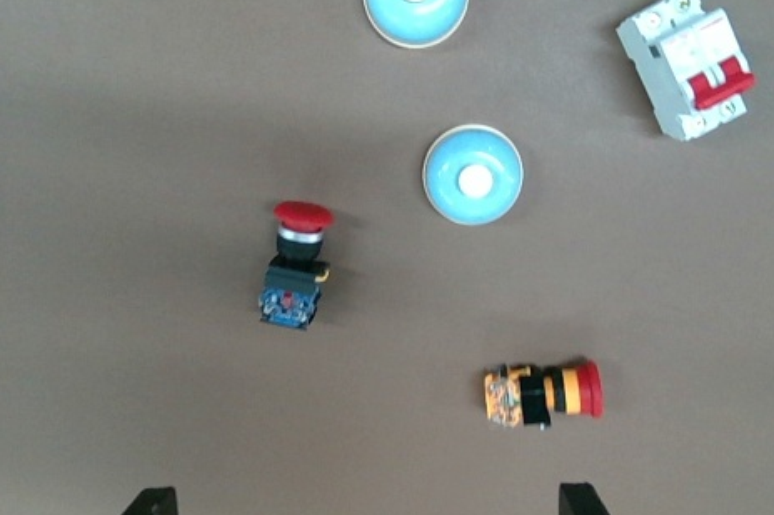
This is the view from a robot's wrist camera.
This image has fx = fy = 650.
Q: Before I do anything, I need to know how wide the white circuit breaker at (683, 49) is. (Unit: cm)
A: 5.9 cm
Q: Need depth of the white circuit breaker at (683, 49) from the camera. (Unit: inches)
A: 13.2 in
